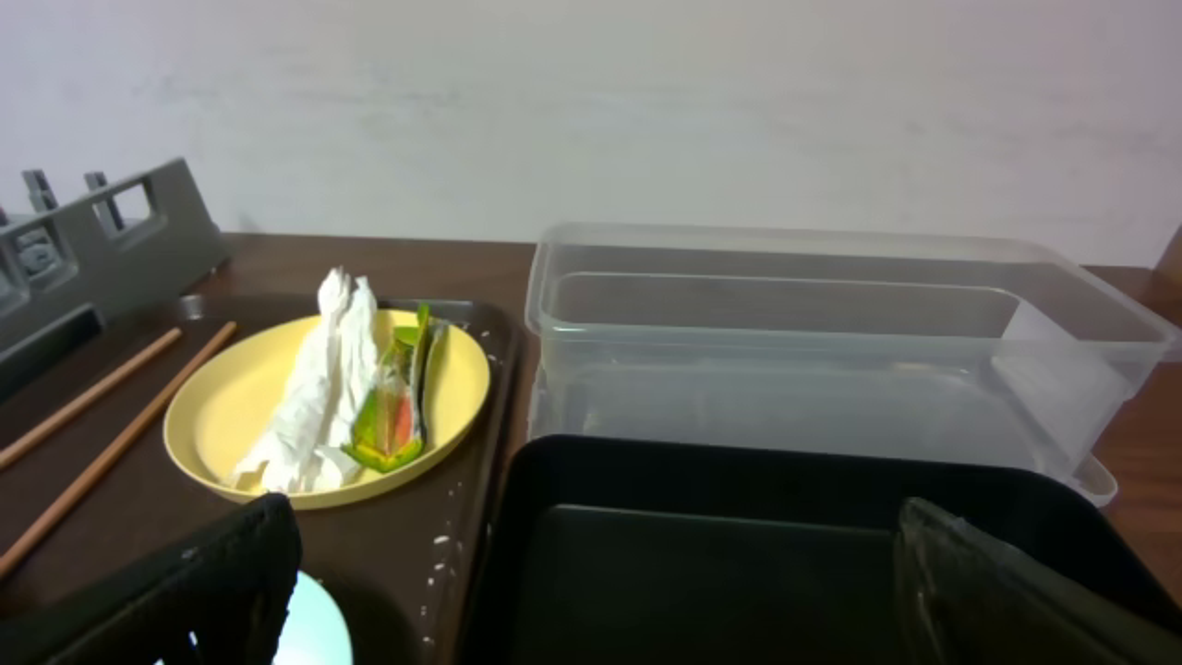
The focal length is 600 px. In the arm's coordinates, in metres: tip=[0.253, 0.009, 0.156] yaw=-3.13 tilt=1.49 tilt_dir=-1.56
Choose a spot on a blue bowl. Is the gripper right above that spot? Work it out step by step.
Blue bowl: pixel (318, 628)
Where the gripper would land: below the picture
Offset right in the picture ~ -0.098 m
Offset up in the picture ~ 0.069 m
Picture right, in the arm's axes = (cos(yaw), sin(yaw)) = (cos(-3.13), sin(-3.13)) = (-1.000, -0.012)
Picture up, in the arm's axes = (-sin(yaw), cos(yaw)) = (0.012, -1.000)
Move = offset right * picture right + offset up * picture up = -0.098 * (-1.000, -0.012) + 0.069 * (0.012, -1.000) = (0.099, -0.068) m
Target = tip + move = (0.253, 0.009) + (0.099, -0.068) = (0.352, -0.059) m
Distance to move = sqrt(0.099**2 + (-0.068)**2) = 0.120 m
Lined up (within 0.02 m)? 0.120 >= 0.02, so no
